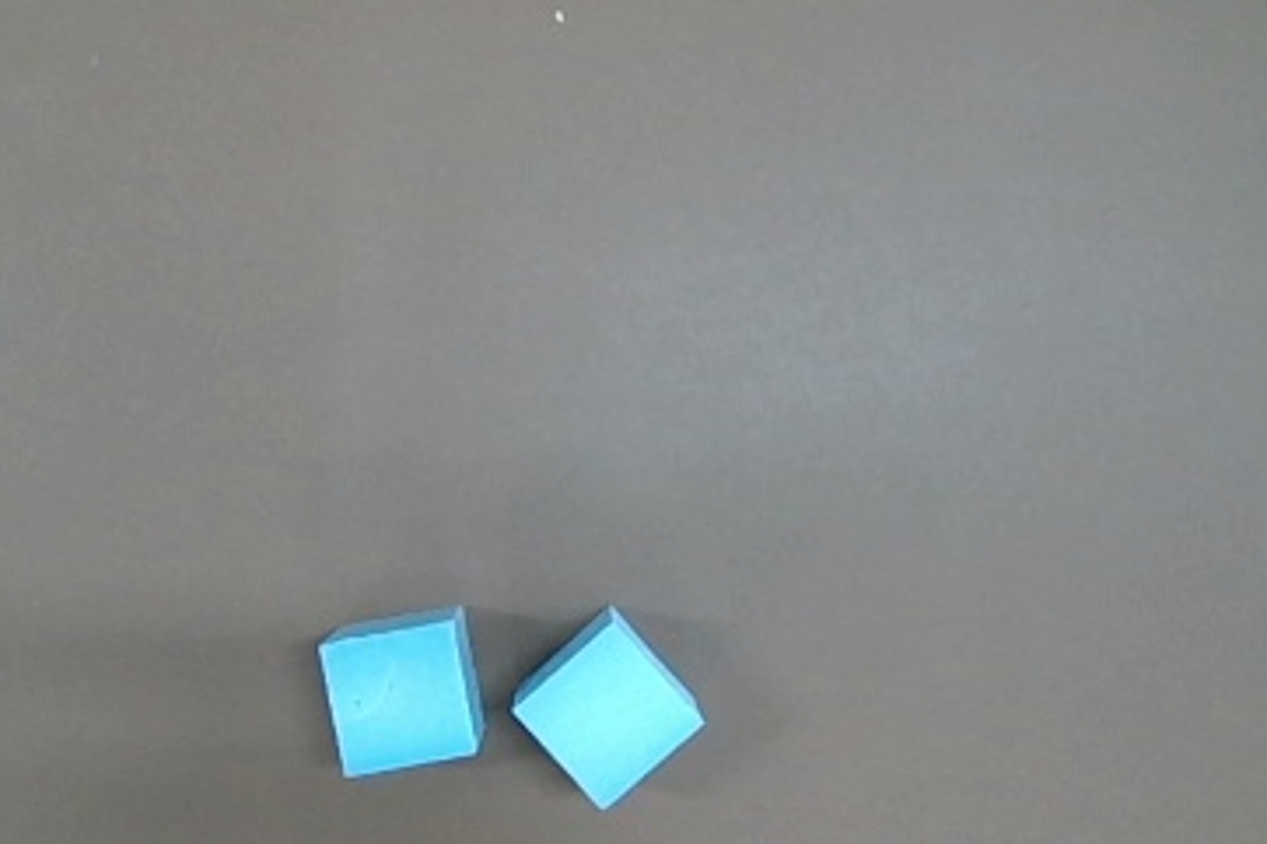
the blue block at pixel (x=607, y=705) physical width = 6.2 cm
sensor-to-blue block at pixel (x=607, y=705) distance = 59.9 cm
